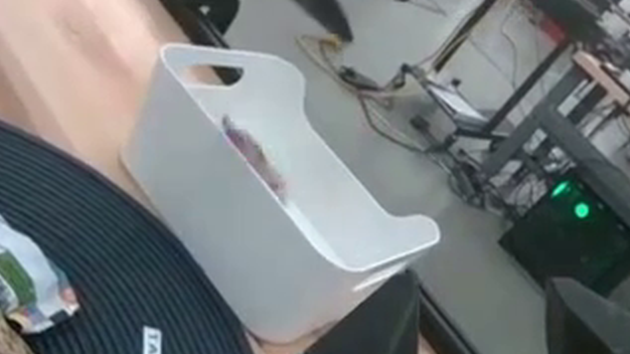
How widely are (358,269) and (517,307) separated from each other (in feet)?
7.657

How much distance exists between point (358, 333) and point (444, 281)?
234.1cm

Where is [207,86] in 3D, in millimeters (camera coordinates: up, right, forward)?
(65, -75, 488)

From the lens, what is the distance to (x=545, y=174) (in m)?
2.965

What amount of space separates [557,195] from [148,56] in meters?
2.467

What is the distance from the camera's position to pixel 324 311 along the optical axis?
1.304ft

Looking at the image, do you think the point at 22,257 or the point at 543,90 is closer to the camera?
the point at 22,257

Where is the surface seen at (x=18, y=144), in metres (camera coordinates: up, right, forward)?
(0.019, -0.172, 0.414)

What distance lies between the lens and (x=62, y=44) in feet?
1.712

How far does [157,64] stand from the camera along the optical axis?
0.422m

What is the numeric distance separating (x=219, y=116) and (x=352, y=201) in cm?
12.0

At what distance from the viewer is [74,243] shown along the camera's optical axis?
0.380 meters

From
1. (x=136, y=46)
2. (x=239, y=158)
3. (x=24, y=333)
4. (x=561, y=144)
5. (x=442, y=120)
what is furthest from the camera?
(x=442, y=120)

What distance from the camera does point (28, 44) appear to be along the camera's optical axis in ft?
1.633

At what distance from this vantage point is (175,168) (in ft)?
1.383

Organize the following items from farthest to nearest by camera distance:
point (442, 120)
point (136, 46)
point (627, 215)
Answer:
point (442, 120) → point (627, 215) → point (136, 46)

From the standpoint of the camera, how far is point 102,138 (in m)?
0.465

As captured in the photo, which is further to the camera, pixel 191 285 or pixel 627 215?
pixel 627 215

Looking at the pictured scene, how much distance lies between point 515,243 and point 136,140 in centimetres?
258.2

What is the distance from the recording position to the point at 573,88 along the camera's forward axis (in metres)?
2.957

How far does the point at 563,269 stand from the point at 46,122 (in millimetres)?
2591

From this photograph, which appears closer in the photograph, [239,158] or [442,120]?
[239,158]

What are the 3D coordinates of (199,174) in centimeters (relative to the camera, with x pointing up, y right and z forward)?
(0.2, -6.7, 40.7)
